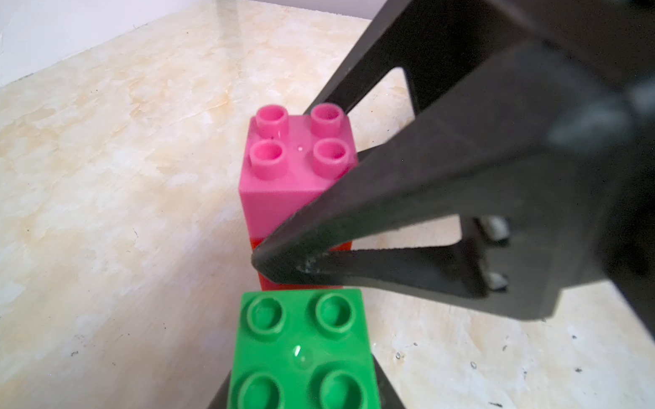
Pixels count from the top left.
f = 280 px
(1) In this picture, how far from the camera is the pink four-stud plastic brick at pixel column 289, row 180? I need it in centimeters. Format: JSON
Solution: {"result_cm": 7.4}
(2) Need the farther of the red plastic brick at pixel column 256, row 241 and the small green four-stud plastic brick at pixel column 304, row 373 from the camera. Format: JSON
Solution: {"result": "red plastic brick"}
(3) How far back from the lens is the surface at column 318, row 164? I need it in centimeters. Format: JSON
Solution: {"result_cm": 7.3}
